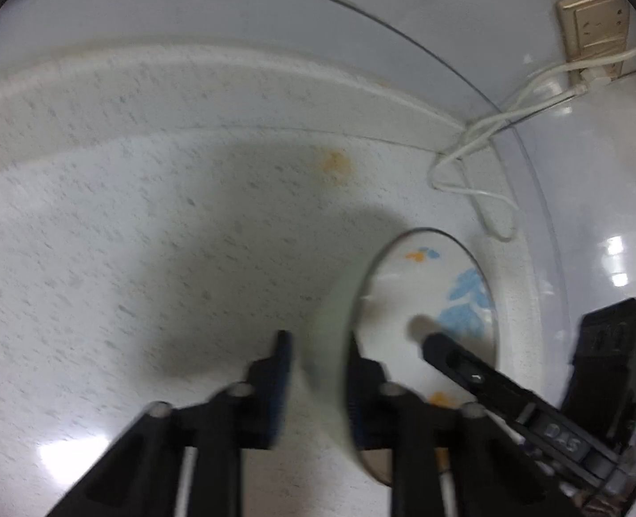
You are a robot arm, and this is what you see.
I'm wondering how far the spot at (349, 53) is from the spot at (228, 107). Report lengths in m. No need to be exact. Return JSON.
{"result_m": 0.07}

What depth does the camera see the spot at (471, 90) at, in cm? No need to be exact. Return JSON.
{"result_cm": 15}

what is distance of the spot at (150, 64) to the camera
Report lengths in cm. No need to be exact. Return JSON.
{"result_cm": 7}

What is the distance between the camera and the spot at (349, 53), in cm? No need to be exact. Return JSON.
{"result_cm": 11}

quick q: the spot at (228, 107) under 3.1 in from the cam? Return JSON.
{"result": false}

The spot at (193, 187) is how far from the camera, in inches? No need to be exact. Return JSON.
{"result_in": 4}

